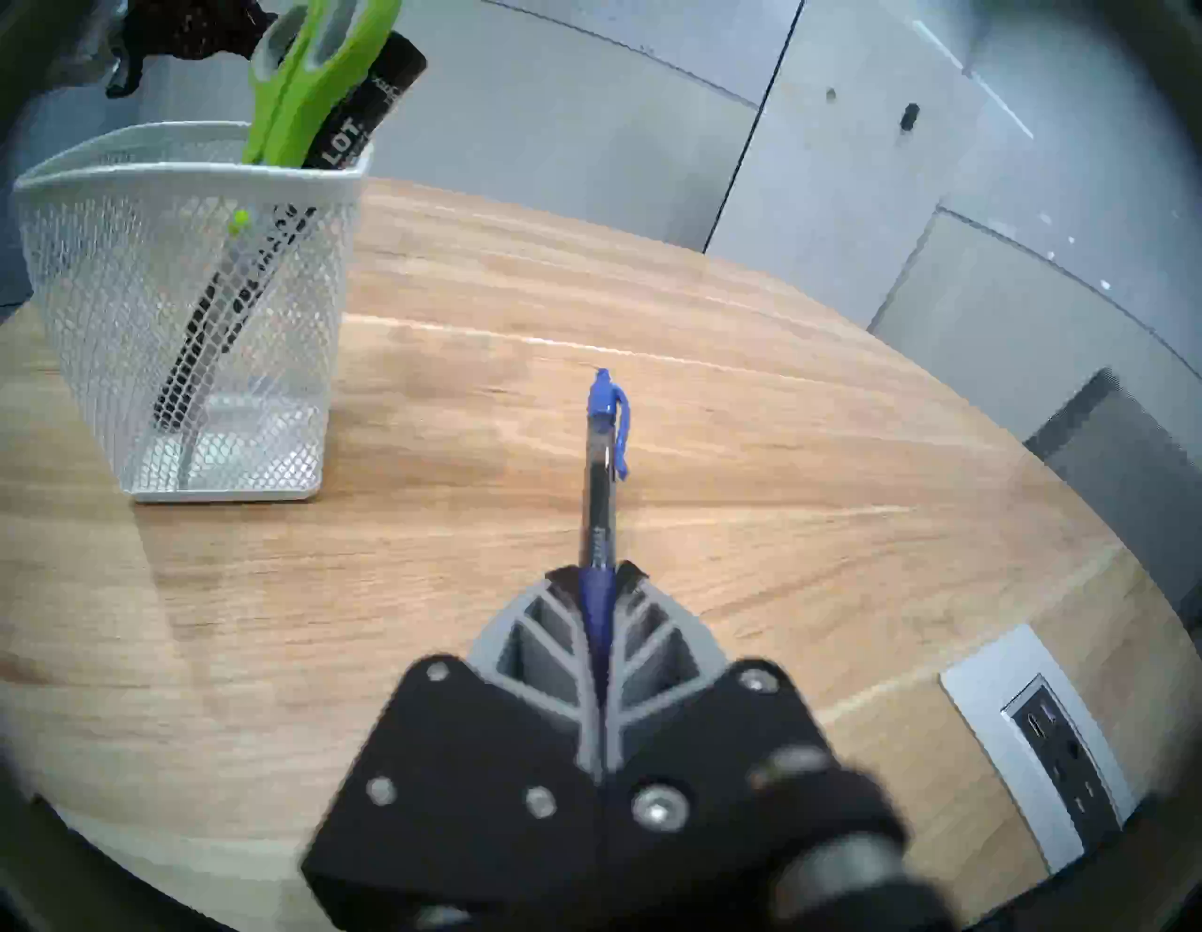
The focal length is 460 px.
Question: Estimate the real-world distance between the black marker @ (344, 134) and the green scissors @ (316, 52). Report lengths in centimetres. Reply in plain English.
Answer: Looks like 3.1 cm.

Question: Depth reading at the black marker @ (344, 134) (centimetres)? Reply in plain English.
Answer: 13.4 cm, roughly.

